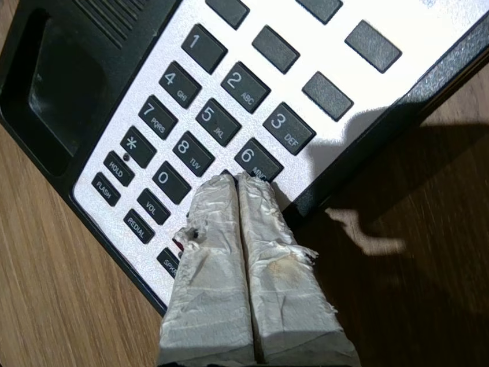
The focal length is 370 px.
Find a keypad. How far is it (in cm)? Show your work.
Pixel: (215, 119)
Edge pixels: (202, 107), (232, 137)
Size in the image = sqrt((232 - 202)^2 + (137 - 107)^2) = 42 px
Actual size ≈ 1.4 cm
Depth = focal length * actual size / size in the image = 370 * 1.4 / 42 = 12.3 cm
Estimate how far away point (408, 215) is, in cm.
14.0
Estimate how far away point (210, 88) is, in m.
0.121
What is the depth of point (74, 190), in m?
0.163
